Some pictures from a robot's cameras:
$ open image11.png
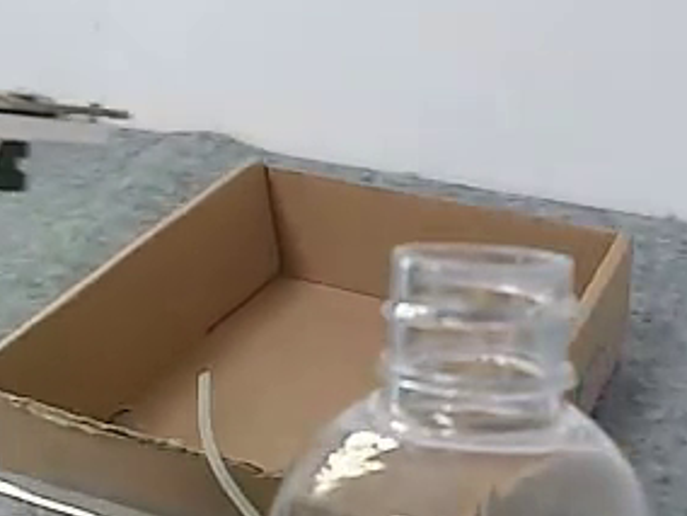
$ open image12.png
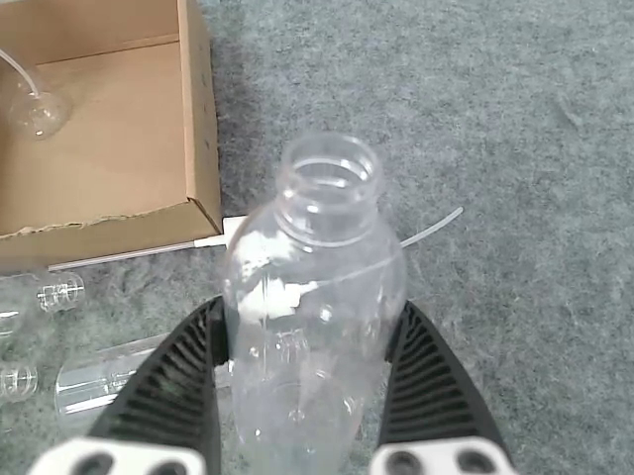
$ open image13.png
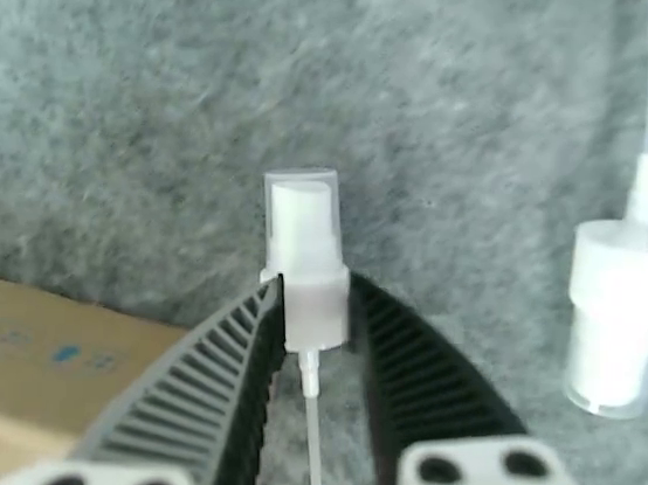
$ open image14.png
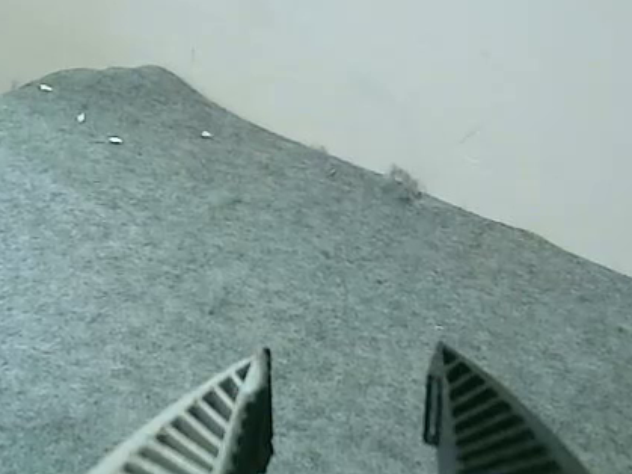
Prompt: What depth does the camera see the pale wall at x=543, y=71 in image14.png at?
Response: 50.1 cm.

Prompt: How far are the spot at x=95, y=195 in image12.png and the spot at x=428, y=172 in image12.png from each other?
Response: 20.2 cm.

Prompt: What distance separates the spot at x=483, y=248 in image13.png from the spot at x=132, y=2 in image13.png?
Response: 9.7 cm.

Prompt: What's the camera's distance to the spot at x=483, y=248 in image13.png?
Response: 12.4 cm.

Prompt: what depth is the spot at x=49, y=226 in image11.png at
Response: 50.5 cm.

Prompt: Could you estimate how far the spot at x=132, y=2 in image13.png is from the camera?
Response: 11.9 cm.

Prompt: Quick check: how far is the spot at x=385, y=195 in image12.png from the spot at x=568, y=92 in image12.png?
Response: 13.9 cm.

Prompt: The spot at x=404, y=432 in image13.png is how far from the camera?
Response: 8.3 cm.

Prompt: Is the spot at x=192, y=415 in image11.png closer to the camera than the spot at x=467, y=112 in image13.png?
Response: No.

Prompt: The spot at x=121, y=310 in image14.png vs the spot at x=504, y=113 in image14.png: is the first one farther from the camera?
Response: No.

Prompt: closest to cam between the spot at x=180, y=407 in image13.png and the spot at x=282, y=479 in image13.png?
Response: The spot at x=180, y=407 in image13.png.

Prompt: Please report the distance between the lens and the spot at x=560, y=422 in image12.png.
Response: 21.0 cm.

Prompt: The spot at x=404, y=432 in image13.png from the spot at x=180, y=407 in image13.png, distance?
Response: 3.8 cm.

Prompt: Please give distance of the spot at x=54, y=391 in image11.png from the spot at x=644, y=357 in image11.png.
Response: 20.4 cm.

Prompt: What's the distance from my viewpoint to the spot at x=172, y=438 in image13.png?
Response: 8.5 cm.

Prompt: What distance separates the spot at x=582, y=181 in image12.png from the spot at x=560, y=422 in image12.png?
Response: 13.5 cm.

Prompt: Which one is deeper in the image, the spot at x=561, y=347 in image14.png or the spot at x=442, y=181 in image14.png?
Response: The spot at x=442, y=181 in image14.png.

